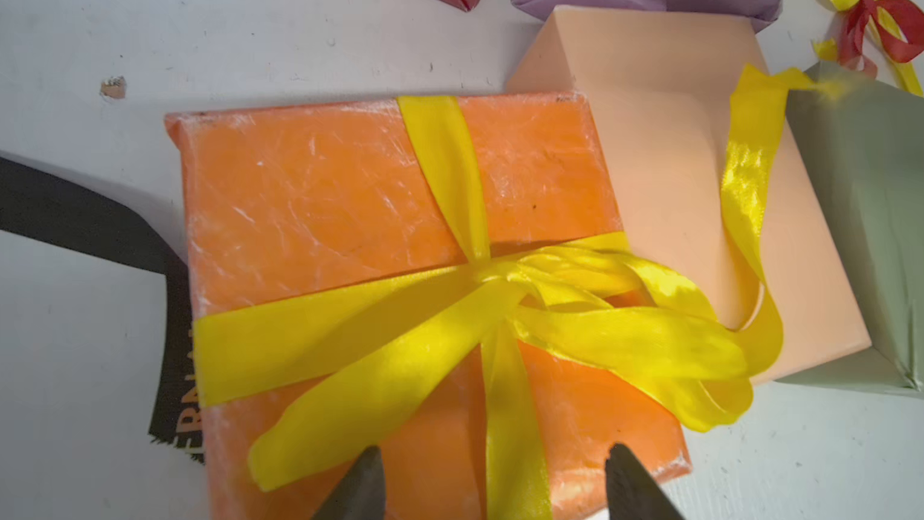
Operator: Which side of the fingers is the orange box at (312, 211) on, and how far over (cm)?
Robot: left 4.4 cm
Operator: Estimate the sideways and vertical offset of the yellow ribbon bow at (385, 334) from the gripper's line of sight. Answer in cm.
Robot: left 2.2 cm, up 1.2 cm
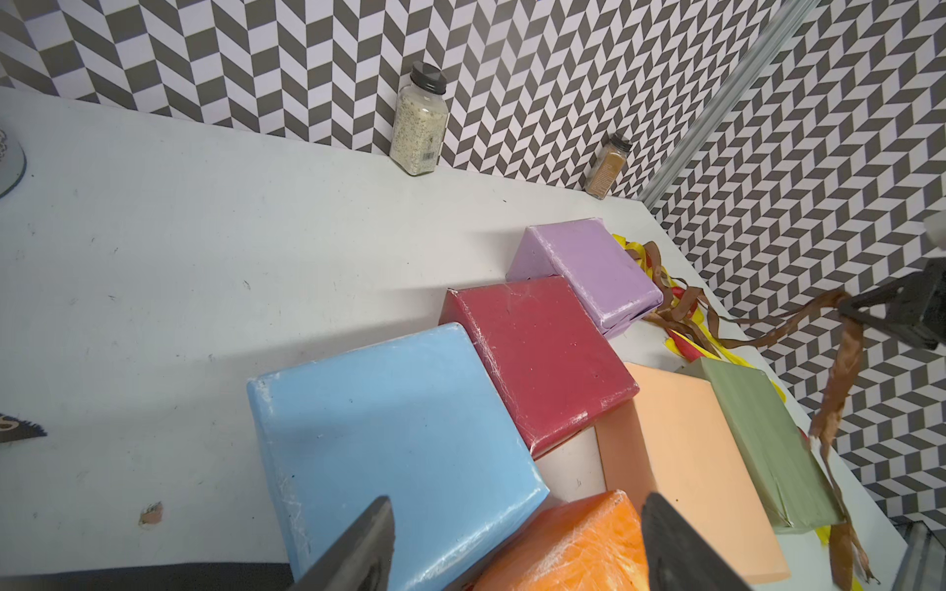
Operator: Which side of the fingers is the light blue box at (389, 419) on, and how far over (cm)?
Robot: left 6.1 cm
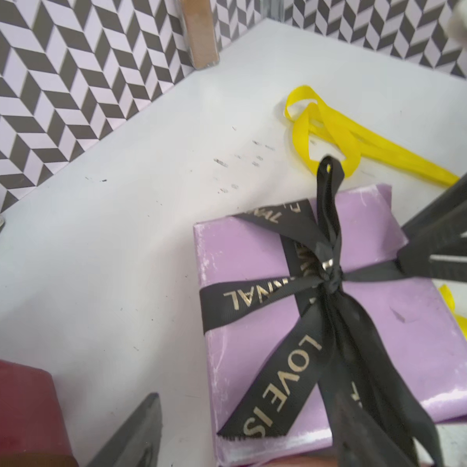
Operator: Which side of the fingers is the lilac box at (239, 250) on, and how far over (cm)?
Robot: right 0.6 cm
